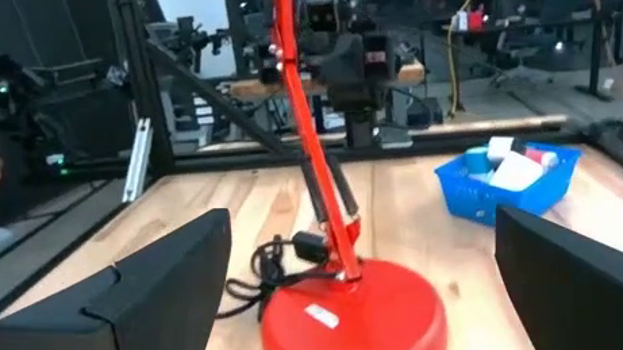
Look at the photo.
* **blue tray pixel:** (508, 177)
